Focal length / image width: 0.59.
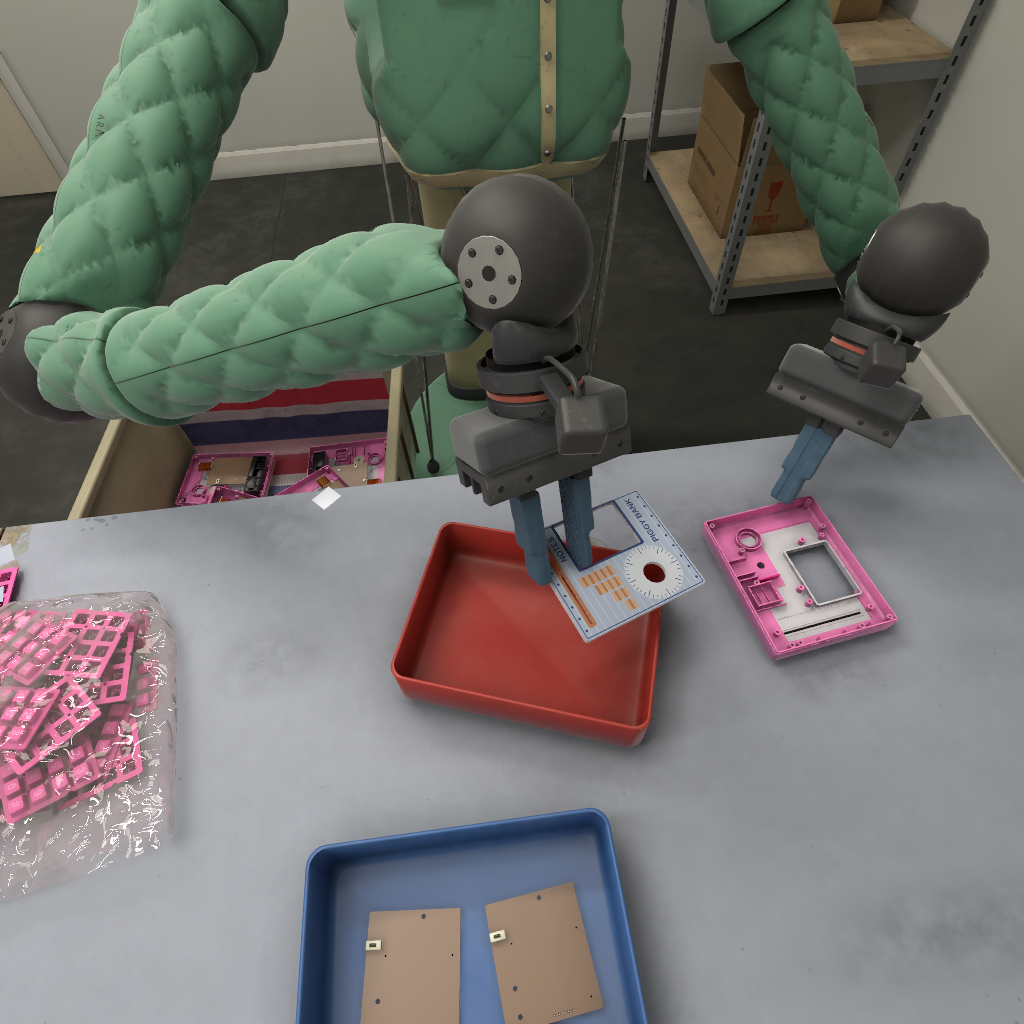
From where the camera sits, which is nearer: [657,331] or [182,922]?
[182,922]

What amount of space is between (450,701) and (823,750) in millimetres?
291

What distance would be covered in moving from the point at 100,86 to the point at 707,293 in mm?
2363

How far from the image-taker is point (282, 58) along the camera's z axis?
2329mm

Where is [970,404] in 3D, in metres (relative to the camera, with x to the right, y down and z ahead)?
(1.150, -0.270, 1.565)

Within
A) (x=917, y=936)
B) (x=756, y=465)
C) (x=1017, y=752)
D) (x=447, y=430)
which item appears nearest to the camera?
(x=917, y=936)

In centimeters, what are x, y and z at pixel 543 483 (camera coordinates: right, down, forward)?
(2.0, -1.8, 40.2)

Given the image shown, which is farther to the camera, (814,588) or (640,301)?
(640,301)

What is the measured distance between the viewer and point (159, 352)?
0.455m

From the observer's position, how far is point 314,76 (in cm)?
238.7

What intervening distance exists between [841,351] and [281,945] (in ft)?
2.002

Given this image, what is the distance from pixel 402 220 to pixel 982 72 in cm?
177.5

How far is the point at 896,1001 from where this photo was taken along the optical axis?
1.285 feet

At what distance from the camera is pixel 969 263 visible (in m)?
0.458

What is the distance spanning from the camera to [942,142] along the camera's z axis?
155.4 cm

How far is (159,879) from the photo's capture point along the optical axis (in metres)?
0.446

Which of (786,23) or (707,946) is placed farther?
(786,23)

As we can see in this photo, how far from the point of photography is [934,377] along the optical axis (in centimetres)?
165.6

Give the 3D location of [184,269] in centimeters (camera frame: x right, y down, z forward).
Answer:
(-117.6, -87.1, 224.1)

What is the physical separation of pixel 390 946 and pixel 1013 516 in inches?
25.89

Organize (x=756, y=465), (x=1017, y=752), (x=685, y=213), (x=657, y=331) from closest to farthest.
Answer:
(x=1017, y=752) → (x=756, y=465) → (x=657, y=331) → (x=685, y=213)

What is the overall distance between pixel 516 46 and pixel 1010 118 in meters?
1.297

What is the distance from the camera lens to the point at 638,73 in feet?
8.239
